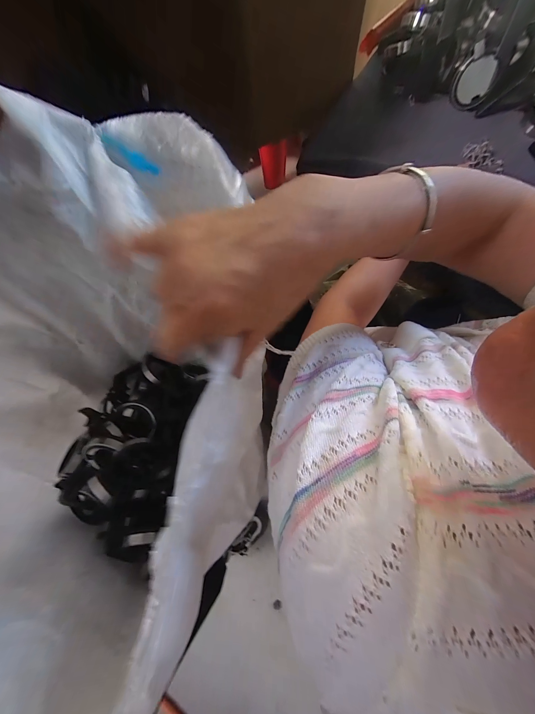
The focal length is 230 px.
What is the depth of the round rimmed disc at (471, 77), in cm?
42.1
